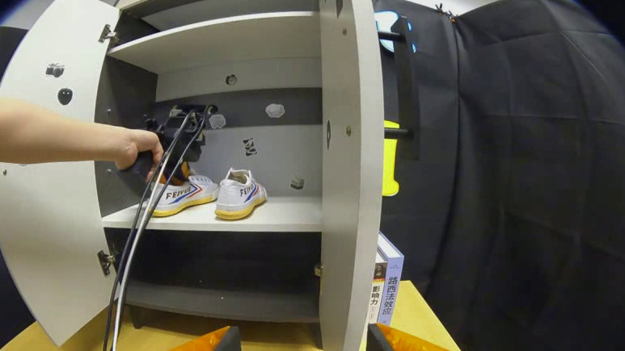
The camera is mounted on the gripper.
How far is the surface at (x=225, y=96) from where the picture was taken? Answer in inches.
26.1
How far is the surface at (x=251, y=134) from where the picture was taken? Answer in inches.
26.5
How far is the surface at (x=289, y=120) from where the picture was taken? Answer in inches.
26.4
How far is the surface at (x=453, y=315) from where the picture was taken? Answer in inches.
32.5
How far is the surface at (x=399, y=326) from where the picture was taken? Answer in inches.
20.2
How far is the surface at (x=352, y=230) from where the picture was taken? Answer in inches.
6.9
